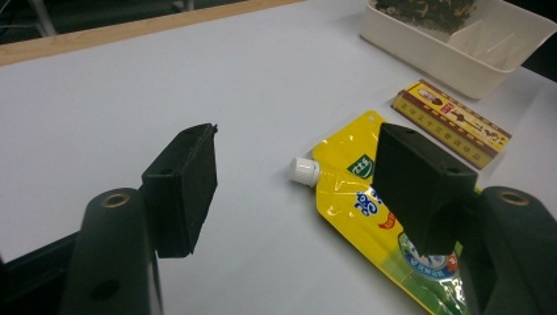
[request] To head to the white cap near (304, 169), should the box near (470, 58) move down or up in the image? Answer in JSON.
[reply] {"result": "down"}
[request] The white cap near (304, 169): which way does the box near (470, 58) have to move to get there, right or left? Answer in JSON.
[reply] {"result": "left"}
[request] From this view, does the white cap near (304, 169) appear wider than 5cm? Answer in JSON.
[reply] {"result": false}
